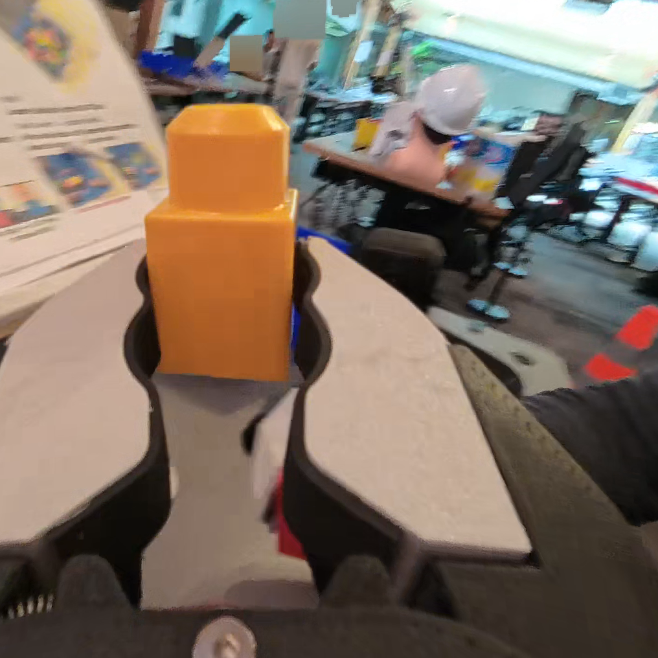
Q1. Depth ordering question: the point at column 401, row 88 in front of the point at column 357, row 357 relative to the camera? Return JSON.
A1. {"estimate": false}

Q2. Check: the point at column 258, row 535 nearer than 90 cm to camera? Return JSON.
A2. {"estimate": true}

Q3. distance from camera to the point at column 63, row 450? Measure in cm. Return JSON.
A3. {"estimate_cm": 6.8}

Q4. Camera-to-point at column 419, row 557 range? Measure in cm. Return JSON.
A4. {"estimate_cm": 6.7}

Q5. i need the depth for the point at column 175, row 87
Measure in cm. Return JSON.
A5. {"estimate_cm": 284.6}

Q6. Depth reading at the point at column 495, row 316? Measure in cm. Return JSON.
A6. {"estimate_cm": 332.3}

